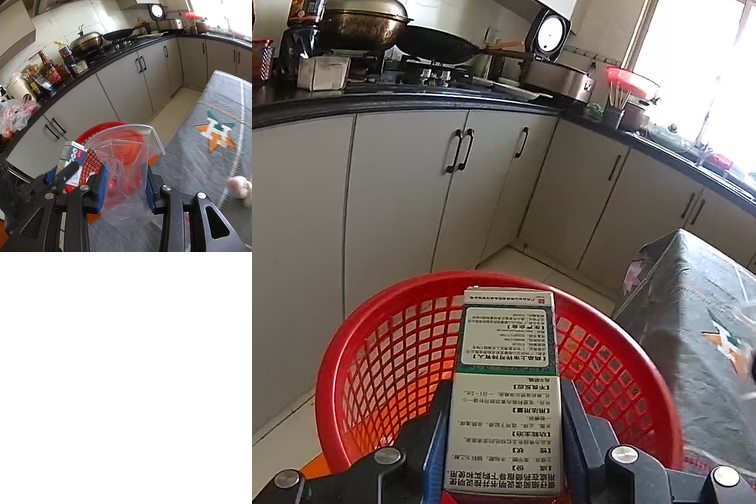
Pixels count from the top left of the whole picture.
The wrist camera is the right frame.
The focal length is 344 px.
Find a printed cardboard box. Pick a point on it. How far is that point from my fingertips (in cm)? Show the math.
Where the fingertips would meet: pixel (506, 390), depth ≈ 13.1 cm
Printed cardboard box: pixel (506, 398), depth ≈ 10.3 cm
Ahead = object depth − fingertip depth = 10.3 − 13.1 = -2.8 cm
Right of the fingertips ≈ 0.0 cm
Down from the fingertips ≈ -0.5 cm
Straight-line distance = √(ahead² + right² + down²) = √((-2.8)² + 0.0² + (-0.5)²) = 2.8 cm
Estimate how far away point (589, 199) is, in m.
1.54
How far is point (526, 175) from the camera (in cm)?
145.6
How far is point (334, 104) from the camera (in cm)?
45.7
